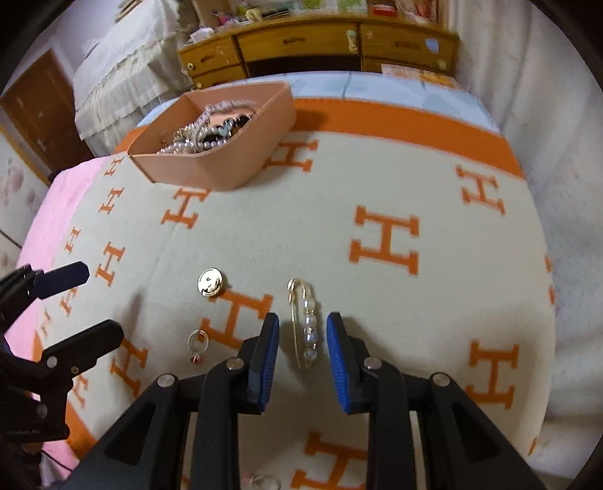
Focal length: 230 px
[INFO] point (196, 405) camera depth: 6.2 centimeters
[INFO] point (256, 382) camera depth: 7.1 centimeters
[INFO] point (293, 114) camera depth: 20.5 centimeters
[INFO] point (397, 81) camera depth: 24.8 centimeters
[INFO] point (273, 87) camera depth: 19.4 centimeters
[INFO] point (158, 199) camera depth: 20.5 centimeters
